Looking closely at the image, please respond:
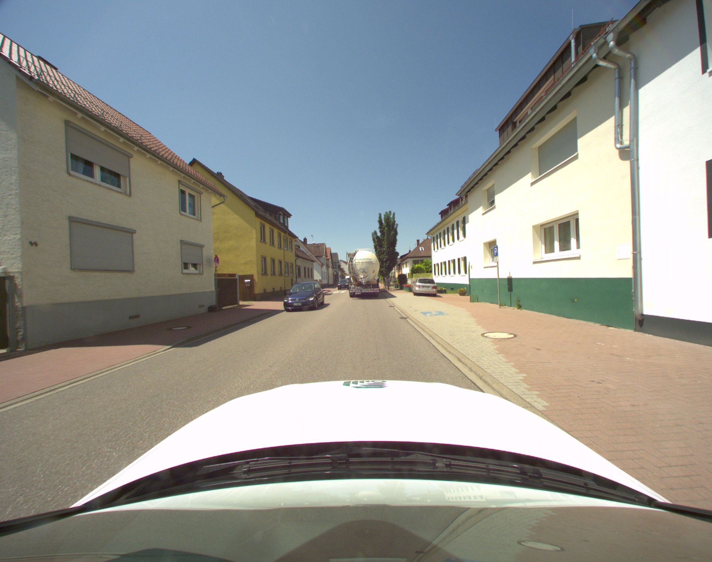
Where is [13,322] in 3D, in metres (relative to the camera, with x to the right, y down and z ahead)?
(-8.46, 1.03, 6.49)

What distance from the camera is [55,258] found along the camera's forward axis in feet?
23.8

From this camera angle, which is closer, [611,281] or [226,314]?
[611,281]

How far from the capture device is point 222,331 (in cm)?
912

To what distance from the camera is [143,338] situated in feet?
25.0

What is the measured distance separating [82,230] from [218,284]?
7588mm

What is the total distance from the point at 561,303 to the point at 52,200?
48.7 ft

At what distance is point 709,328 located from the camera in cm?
454

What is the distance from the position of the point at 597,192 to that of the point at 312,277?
38196 millimetres

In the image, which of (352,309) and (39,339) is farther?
(352,309)

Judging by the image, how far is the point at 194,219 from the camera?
13.2 metres

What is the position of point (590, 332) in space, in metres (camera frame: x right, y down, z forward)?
(5.15, 1.18, 5.98)

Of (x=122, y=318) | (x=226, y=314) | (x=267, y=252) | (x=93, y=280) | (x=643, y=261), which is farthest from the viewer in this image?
(x=267, y=252)

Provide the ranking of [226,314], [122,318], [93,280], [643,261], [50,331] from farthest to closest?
[226,314] → [122,318] → [93,280] → [50,331] → [643,261]

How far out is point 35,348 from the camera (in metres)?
6.63

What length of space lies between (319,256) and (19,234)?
4677 cm

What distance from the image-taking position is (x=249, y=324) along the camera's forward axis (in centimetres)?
1038

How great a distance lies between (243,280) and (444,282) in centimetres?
2201

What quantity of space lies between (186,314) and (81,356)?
21.5 feet

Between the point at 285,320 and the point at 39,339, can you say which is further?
the point at 285,320

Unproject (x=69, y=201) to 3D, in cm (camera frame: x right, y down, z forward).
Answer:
(-838, -222, 766)

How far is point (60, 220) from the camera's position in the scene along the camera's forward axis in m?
7.42

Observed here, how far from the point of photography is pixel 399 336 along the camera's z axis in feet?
23.7
